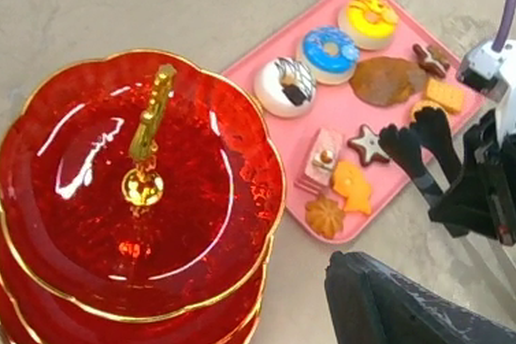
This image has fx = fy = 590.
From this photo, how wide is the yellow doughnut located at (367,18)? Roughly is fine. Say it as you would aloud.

three inches

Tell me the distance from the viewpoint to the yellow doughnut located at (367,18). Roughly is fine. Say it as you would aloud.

twenty-seven inches

